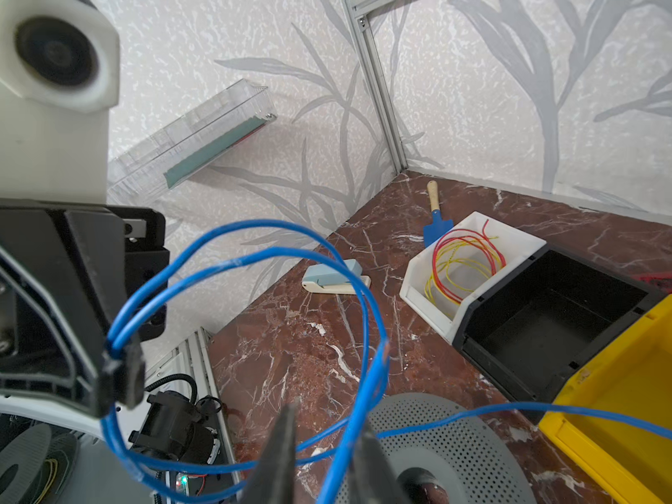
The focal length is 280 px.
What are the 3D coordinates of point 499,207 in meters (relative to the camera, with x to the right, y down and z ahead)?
(0.329, -0.084, 0.599)

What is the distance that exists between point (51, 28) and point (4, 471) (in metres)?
0.92

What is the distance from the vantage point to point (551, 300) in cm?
43.2

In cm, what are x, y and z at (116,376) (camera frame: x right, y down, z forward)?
(-6.1, 3.2, 7.4)

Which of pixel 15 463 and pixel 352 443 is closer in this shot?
pixel 352 443

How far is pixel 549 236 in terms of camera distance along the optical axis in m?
0.51

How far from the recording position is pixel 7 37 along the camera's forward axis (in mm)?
82

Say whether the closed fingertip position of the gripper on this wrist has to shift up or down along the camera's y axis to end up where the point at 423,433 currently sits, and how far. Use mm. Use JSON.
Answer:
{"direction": "down", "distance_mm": 139}

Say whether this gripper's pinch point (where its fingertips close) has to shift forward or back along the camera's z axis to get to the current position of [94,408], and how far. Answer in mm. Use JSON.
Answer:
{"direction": "back", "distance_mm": 21}

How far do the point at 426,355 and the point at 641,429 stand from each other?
0.732ft

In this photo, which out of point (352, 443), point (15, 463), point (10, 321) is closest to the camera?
point (352, 443)

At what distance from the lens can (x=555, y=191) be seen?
587 millimetres

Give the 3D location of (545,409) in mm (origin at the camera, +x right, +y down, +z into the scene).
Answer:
(220, 156, 314)

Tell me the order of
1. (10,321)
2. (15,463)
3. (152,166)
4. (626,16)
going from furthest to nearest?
(15,463) > (152,166) > (626,16) > (10,321)

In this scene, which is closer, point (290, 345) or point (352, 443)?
point (352, 443)

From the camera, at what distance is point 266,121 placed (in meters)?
0.55

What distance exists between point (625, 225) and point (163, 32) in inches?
33.03

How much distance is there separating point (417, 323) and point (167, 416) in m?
0.41

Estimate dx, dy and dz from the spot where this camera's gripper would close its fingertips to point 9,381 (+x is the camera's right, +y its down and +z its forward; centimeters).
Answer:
(-11.2, -0.7, 0.1)

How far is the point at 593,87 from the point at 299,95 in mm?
536

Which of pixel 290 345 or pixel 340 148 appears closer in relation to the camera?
pixel 290 345

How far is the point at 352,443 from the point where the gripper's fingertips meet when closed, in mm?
25

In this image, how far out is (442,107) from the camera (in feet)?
2.20

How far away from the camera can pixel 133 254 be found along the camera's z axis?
14.7 cm

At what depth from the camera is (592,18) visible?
1.335 feet

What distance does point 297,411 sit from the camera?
1.539ft

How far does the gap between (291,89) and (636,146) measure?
0.63 metres
